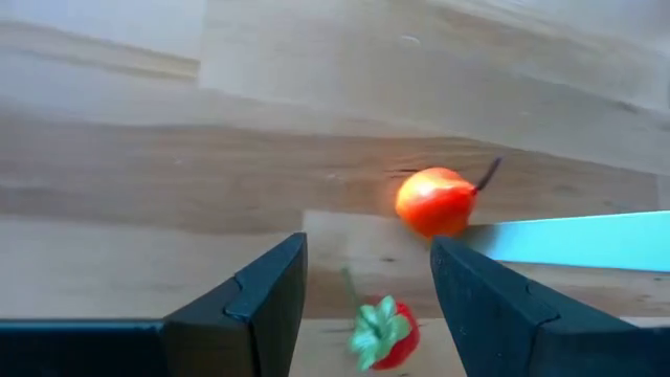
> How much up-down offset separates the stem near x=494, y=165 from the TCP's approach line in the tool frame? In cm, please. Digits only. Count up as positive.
0.8
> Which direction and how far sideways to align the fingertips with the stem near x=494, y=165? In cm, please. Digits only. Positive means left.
-7.1
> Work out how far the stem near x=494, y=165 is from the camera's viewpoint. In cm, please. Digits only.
17.5
